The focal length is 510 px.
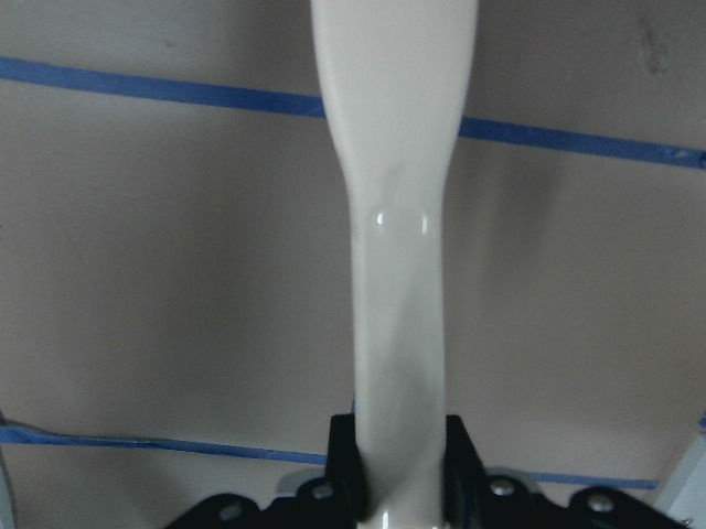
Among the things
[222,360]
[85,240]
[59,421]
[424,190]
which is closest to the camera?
[424,190]

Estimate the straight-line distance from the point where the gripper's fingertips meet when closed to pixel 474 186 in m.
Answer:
0.158

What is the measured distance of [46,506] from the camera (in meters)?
0.383

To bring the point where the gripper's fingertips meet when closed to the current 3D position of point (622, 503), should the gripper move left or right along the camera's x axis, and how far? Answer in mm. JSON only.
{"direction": "right", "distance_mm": 42}

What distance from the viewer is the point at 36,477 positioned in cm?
36.8

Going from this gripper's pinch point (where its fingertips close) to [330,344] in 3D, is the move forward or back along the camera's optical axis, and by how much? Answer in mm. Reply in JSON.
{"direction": "forward", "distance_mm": 157}

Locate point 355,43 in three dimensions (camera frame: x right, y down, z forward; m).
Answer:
(0.000, -0.056, 0.128)

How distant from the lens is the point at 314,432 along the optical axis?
0.352 metres

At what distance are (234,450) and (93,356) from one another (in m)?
0.114

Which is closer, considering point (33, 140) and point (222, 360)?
point (33, 140)

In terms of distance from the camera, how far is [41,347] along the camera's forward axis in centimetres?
31.5

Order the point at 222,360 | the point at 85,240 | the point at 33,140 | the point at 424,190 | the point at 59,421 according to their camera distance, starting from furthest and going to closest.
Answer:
the point at 59,421 → the point at 222,360 → the point at 85,240 → the point at 33,140 → the point at 424,190

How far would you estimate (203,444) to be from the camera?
35.6 cm

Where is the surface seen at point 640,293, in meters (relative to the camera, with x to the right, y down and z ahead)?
(0.169, 0.016, 0.305)

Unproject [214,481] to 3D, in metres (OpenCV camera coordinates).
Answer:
(-0.103, 0.156, 0.372)

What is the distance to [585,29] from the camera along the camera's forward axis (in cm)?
23.7

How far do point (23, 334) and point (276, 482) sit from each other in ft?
0.642

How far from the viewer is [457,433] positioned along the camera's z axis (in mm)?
143

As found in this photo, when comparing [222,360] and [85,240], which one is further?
[222,360]

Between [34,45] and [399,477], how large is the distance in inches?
9.73

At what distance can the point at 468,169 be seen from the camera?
10.51 inches

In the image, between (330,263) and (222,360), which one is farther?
(222,360)

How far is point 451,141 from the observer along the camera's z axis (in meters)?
0.136

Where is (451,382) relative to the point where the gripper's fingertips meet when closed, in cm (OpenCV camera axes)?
(5.0, 1.9, 17.3)

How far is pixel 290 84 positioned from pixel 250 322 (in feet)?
0.460

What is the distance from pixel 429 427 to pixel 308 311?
17.8 centimetres

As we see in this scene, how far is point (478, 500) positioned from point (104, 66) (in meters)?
0.243
